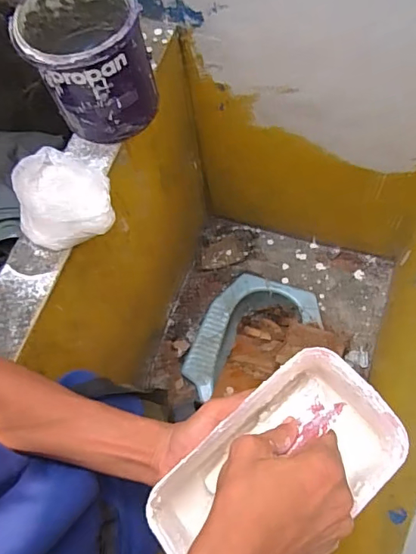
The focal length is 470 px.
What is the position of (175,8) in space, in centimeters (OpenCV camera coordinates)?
(-5.7, -48.6, 87.8)

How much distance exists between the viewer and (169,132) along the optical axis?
0.963 m

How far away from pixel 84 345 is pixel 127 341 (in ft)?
0.680

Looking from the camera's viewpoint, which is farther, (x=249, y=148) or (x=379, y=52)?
(x=249, y=148)

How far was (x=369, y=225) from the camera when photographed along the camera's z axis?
1.277m

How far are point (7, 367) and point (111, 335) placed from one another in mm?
571

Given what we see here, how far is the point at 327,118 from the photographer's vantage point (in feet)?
3.263

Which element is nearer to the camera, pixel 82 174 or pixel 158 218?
pixel 82 174

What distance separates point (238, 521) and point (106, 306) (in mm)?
711

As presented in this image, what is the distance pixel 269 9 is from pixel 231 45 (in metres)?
0.115

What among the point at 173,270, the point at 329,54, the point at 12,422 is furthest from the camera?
the point at 173,270

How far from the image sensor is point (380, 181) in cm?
110.9

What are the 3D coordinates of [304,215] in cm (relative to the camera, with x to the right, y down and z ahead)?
(28.0, -17.6, 135.6)

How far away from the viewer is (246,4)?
2.714ft

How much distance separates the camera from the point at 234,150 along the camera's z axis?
118.9cm

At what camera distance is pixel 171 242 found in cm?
118.7

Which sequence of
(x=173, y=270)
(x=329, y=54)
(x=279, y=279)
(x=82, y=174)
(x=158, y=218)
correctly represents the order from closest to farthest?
1. (x=82, y=174)
2. (x=329, y=54)
3. (x=158, y=218)
4. (x=173, y=270)
5. (x=279, y=279)

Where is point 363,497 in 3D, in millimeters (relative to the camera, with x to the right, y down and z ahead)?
(109, 155, 320)

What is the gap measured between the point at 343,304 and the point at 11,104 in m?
1.084

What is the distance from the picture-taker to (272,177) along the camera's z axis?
1244 mm

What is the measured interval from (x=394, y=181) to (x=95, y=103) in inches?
27.66

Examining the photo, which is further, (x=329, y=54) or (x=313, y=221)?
(x=313, y=221)

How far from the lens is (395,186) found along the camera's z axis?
3.627 ft
